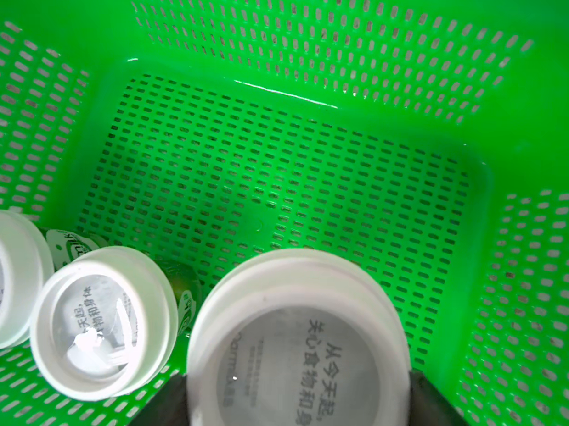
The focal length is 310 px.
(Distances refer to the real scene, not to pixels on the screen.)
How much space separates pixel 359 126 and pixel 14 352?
255mm

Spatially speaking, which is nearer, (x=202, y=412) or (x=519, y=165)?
(x=202, y=412)

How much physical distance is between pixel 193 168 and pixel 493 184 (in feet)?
0.71

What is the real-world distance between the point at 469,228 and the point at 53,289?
0.25m

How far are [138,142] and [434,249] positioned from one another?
0.773 feet

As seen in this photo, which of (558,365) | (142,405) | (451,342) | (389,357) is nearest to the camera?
(389,357)

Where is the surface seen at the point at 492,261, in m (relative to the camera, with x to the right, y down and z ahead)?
(0.135, 0.029, 0.194)

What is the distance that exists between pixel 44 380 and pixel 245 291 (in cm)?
16.4

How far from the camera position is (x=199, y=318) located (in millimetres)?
93

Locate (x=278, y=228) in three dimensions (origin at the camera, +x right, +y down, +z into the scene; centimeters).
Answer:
(-0.4, 1.1, 23.0)

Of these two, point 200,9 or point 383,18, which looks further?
point 200,9

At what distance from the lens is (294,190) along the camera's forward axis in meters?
0.23

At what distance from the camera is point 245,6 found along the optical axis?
0.602 feet

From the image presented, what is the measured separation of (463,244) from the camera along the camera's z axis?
0.21m

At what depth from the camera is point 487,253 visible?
7.84 inches

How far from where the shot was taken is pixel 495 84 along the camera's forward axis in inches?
6.65

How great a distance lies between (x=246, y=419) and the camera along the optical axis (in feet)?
0.31

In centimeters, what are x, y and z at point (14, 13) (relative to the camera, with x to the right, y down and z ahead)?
(-16.1, -11.2, 19.3)

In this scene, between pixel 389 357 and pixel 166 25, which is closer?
pixel 389 357

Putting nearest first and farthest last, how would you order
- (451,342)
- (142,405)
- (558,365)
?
(558,365), (142,405), (451,342)

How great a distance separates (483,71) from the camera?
166mm

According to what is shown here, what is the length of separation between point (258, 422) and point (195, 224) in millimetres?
162

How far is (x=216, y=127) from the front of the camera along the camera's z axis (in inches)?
9.51
